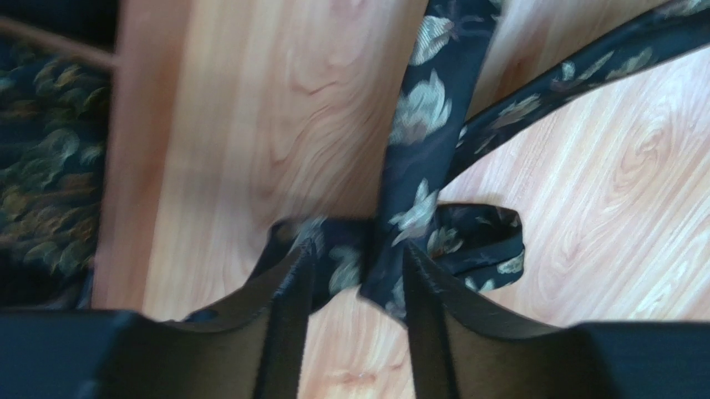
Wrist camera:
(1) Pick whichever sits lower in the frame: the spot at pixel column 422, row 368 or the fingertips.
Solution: the spot at pixel column 422, row 368
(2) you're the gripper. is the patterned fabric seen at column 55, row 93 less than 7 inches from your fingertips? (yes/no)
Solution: yes
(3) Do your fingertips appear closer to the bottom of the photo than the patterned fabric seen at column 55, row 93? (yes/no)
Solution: yes
